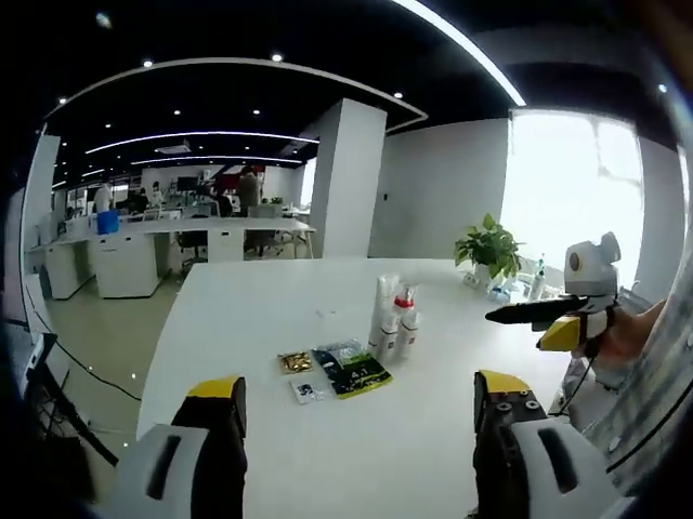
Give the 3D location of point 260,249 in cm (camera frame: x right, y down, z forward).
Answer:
(-140.5, -36.1, 312.3)

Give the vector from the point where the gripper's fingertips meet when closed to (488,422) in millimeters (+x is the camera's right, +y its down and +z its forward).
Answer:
(55, 8, -59)

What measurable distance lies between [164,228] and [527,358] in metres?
2.920

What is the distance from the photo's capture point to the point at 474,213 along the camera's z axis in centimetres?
240.5

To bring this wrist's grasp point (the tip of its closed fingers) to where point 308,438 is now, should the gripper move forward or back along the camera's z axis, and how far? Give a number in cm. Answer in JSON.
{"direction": "forward", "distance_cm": 13.6}

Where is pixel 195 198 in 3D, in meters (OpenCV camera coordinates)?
(-3.467, -1.627, 3.826)

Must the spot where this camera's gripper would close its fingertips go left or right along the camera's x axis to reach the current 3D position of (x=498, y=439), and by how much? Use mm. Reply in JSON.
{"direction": "right", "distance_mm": 52}

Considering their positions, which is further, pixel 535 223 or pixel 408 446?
pixel 535 223

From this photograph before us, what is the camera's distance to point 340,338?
52.9 cm

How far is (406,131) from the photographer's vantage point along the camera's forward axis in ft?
10.421

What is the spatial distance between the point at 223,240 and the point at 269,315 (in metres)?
1.803

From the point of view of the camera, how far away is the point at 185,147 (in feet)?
12.357

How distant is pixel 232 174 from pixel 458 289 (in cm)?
456.1

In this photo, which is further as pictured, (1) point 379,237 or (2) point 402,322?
(1) point 379,237

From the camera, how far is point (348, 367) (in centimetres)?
42.7

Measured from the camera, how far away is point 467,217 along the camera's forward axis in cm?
249.7

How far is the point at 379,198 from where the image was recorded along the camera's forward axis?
12.522ft

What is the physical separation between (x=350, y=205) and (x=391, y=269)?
1.862m

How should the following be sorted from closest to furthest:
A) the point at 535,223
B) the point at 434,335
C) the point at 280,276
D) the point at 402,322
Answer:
the point at 402,322
the point at 434,335
the point at 280,276
the point at 535,223

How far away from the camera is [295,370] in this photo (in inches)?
15.76

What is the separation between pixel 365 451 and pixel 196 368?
33.9 cm

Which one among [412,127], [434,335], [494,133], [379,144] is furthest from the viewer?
[412,127]

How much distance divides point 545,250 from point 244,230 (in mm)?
3065

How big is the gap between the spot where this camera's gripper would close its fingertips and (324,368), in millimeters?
328

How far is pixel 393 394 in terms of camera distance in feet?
1.214

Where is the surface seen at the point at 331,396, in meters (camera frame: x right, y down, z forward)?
(-0.043, 0.210, 0.351)

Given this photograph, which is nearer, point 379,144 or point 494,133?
point 494,133
